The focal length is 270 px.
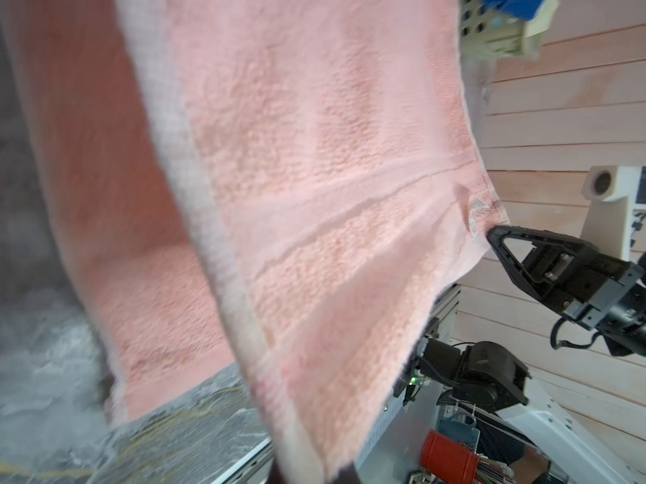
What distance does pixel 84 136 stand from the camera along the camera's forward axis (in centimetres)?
9.7

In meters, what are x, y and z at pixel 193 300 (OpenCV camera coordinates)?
(-0.068, 0.029, 0.139)

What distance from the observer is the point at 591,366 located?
61.4 cm

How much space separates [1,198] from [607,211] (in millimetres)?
423

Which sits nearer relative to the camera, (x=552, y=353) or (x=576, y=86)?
(x=576, y=86)

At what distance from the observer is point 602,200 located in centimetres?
26.8

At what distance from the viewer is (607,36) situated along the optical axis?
0.550 metres

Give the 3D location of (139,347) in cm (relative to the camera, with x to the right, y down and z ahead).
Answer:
(-8.7, 4.7, 12.4)

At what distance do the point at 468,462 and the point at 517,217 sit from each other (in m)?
0.724

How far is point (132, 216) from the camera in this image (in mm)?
113

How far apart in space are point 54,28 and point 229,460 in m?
0.228

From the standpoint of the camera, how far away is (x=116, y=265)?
0.112 m

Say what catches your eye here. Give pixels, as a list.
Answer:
- pink towel (310, 167)

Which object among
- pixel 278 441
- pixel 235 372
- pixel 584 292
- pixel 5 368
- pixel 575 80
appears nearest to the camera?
pixel 278 441

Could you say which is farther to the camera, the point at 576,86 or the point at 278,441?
the point at 576,86

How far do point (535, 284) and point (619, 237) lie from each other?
7.6cm

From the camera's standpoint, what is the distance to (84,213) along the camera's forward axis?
0.101 meters

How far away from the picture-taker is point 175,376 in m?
0.135
